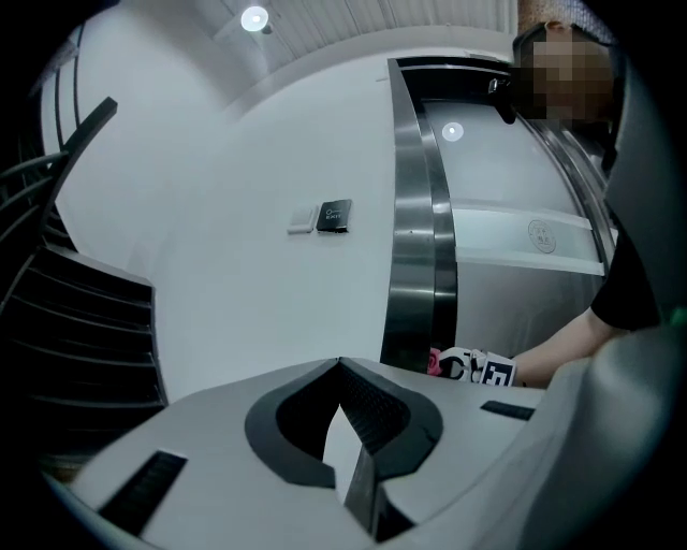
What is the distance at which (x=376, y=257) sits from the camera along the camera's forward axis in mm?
328

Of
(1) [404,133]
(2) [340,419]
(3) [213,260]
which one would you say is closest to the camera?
(2) [340,419]

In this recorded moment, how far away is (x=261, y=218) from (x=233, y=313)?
33.3 cm

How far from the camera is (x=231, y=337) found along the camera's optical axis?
409mm

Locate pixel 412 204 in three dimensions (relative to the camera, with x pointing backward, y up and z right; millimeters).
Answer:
(-298, 133, 132)

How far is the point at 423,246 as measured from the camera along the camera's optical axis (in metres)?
0.268

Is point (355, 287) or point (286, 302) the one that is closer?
point (355, 287)

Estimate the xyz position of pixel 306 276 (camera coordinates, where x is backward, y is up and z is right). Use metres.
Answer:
(-0.375, -0.013, -0.095)

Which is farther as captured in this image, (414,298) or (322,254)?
(322,254)

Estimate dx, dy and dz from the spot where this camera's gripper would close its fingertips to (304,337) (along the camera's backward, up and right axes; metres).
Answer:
(-0.220, -0.092, -0.100)

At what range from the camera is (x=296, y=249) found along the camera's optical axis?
0.413m

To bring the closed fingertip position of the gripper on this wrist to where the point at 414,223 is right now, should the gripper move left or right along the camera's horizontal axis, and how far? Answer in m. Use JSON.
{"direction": "right", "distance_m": 0.120}

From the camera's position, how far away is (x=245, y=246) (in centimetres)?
50.9

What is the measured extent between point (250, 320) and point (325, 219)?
34.1cm

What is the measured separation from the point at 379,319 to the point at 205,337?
0.622m

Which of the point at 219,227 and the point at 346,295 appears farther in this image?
the point at 219,227

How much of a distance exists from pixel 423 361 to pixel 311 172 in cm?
60.7

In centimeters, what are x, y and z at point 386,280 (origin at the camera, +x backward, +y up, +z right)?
(-30.4, -1.9, 7.7)

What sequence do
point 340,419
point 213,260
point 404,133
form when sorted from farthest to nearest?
point 213,260 > point 404,133 > point 340,419

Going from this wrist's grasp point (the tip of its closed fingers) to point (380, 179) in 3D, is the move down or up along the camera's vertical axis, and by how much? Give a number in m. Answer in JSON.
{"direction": "up", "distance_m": 0.291}

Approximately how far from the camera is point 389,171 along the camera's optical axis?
0.385 metres

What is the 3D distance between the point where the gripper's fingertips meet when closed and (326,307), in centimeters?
23.0

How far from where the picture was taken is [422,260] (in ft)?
0.862

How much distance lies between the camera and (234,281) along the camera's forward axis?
476mm

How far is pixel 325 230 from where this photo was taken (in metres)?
0.389

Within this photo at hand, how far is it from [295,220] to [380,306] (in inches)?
13.11

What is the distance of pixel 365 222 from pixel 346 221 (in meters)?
0.045
